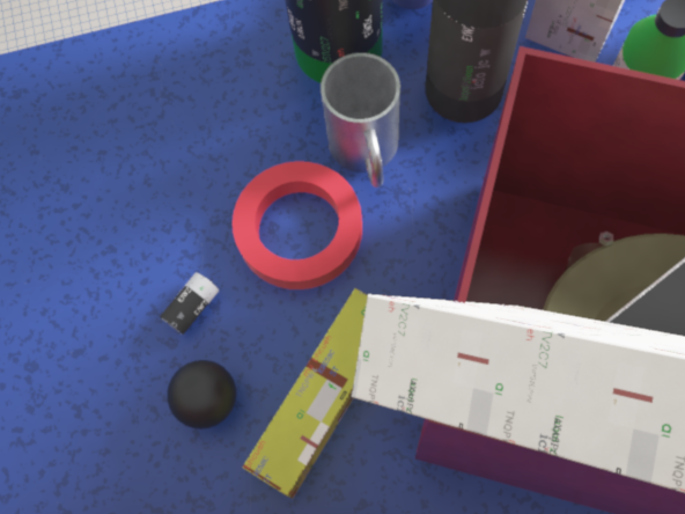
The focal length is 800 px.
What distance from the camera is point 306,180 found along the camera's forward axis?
0.731 m

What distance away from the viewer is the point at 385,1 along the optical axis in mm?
821

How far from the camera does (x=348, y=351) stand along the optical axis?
660mm

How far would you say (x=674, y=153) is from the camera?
59.9 centimetres

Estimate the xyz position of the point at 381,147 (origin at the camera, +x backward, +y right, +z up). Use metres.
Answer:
(-0.719, 0.035, 0.098)

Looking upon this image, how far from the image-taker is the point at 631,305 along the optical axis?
21.20 inches

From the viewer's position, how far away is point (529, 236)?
28.51 inches

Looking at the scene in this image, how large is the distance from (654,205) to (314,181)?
0.978 feet

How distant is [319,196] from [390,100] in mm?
109

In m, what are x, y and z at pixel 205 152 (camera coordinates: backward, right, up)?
(-0.773, -0.131, 0.100)

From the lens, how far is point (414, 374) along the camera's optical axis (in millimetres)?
388

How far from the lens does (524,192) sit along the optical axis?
0.728 m

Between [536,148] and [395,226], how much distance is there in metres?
0.152
